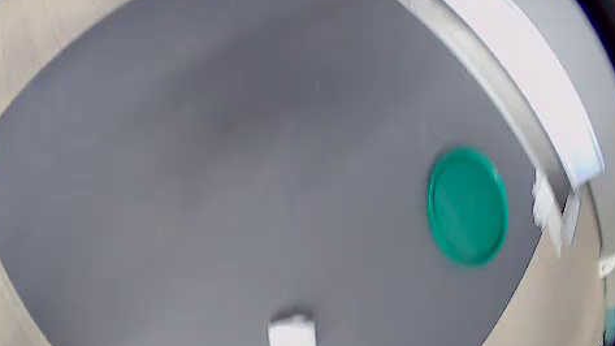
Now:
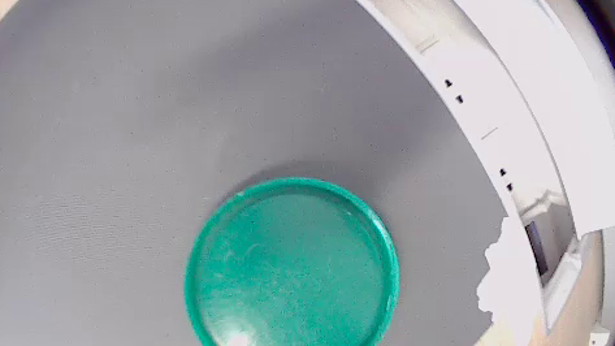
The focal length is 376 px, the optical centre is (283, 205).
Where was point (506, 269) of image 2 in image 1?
[542, 200]
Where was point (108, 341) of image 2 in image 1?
[378, 263]
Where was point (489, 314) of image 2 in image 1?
[540, 227]
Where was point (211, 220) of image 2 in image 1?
[434, 170]
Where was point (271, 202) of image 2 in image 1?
[453, 161]
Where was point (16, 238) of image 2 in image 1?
[278, 198]
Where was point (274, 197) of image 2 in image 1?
[454, 159]
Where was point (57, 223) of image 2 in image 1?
[331, 180]
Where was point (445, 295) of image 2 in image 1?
[521, 212]
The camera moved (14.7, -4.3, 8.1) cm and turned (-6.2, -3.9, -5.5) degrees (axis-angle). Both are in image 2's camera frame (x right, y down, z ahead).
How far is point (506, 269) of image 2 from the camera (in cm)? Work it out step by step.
Same point in image 1: (542, 200)
Lens distortion: too large to triangulate
Depth: about 16.1 cm
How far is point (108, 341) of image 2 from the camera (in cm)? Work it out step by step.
Same point in image 1: (378, 263)
Lens distortion: too large to triangulate
Depth: about 13.3 cm
